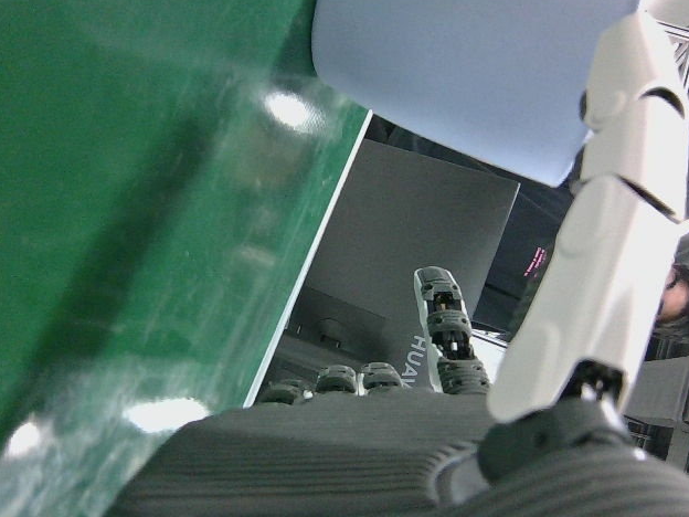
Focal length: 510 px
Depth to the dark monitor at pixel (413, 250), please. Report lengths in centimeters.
63.3 cm.
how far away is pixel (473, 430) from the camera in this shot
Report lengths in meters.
0.085 m.
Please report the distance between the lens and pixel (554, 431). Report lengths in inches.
2.6 in.
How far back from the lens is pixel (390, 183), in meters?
0.640 m.
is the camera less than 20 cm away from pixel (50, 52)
Yes.
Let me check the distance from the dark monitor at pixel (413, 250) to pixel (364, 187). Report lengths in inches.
4.0 in.
